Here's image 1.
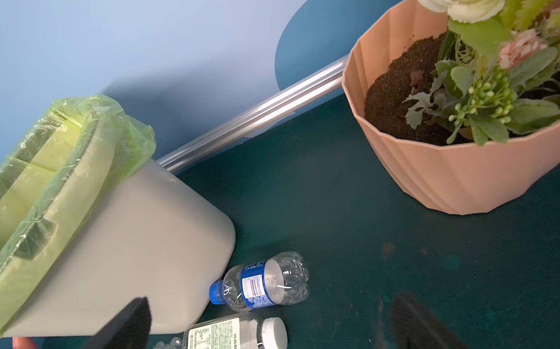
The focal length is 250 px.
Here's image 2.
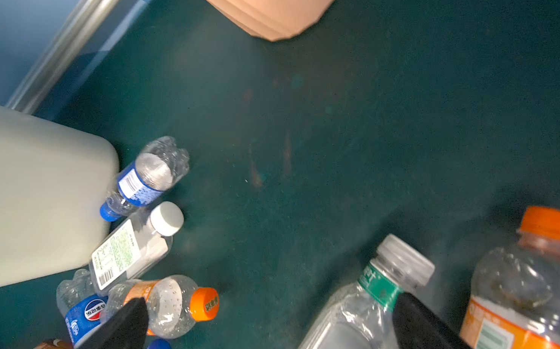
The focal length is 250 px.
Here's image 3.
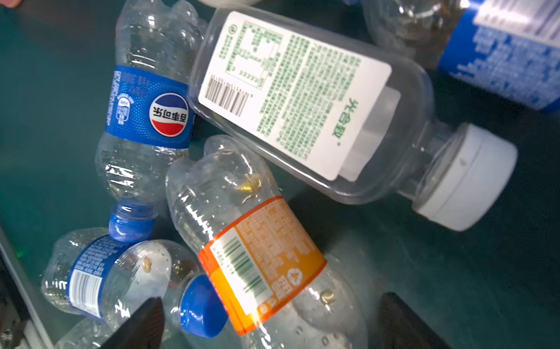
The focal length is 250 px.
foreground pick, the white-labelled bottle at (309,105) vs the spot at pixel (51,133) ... white-labelled bottle at (309,105)
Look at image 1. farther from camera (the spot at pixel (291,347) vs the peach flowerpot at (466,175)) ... spot at pixel (291,347)
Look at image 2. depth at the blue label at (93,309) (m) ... 0.34
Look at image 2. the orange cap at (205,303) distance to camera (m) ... 0.27
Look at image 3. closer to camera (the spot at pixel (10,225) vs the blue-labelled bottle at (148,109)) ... blue-labelled bottle at (148,109)
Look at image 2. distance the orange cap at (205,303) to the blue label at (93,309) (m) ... 0.19
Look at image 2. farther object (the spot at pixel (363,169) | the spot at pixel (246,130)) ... spot at pixel (246,130)
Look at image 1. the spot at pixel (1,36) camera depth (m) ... 0.35
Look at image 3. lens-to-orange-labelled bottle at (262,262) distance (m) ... 0.12
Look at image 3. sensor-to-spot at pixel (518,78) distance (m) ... 0.09
